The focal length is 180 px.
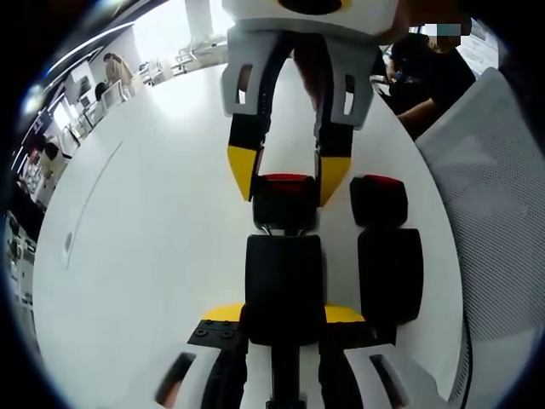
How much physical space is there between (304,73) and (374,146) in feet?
0.449

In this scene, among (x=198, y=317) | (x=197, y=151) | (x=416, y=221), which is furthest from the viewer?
(x=197, y=151)

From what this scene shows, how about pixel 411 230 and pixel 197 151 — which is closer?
pixel 411 230

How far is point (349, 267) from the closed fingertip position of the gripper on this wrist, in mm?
56

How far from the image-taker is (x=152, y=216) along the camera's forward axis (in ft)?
0.514

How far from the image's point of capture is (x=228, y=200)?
0.534 ft

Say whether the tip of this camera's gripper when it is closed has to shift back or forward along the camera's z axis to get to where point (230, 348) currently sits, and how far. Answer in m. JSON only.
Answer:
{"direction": "back", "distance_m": 0.058}

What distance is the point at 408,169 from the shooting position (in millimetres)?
182

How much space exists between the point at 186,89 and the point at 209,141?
11.70 inches

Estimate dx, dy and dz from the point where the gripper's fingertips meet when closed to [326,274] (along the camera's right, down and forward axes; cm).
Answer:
(3.1, -1.4, 1.5)

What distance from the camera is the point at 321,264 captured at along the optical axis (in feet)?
0.342

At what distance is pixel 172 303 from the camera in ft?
0.390

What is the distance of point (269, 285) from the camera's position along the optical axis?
97 millimetres

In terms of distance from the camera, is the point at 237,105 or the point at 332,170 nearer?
the point at 237,105

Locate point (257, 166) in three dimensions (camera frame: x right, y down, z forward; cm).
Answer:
(-1.8, -3.6, 12.7)

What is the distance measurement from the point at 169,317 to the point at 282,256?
113 mm

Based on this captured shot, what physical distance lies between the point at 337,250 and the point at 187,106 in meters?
0.356

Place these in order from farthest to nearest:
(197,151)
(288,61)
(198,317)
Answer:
(288,61), (197,151), (198,317)

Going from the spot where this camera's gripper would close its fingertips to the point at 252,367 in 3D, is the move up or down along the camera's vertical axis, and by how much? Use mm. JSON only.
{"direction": "down", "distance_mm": 54}

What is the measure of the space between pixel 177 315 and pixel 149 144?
0.259m

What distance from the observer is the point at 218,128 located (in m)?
0.218

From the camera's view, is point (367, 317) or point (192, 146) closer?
point (367, 317)

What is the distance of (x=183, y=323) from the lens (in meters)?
0.112

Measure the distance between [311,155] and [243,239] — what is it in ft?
0.377

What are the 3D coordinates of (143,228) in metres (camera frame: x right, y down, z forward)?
(-0.147, 0.013, 0.150)

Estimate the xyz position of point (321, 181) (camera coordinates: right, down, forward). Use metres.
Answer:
(0.028, -0.026, 0.126)

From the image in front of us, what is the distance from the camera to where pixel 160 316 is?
0.369ft
